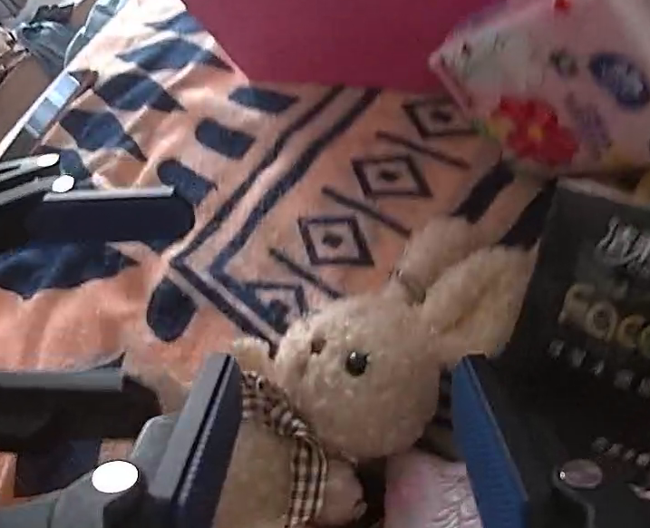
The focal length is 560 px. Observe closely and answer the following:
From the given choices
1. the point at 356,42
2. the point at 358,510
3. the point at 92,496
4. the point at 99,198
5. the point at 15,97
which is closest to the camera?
the point at 92,496

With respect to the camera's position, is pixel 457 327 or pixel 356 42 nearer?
pixel 457 327

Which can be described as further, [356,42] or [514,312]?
[356,42]

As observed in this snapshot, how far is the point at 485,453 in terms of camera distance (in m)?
0.09

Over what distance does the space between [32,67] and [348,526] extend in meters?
2.15

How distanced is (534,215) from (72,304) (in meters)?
0.22

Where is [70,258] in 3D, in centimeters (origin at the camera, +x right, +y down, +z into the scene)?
(-14.0, -0.2, 28.5)

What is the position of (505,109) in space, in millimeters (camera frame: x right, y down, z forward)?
(51, -44, 149)

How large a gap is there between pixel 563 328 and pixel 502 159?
0.08 metres

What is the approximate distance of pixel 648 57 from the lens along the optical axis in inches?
4.03

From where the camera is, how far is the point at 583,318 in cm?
11.3

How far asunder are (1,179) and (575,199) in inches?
7.38

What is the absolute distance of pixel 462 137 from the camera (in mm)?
197

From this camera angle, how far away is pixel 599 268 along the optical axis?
111 mm

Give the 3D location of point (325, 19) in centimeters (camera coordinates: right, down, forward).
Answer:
(0.0, -9.7, 20.8)

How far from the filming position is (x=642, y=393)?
0.10 metres

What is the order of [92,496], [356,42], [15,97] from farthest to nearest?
[15,97]
[356,42]
[92,496]

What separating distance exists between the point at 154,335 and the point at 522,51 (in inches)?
6.92

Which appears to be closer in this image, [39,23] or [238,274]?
[238,274]

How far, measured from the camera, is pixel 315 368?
137 mm

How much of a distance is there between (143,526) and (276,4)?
0.674ft

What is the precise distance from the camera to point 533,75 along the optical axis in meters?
0.13

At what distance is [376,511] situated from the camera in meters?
0.14
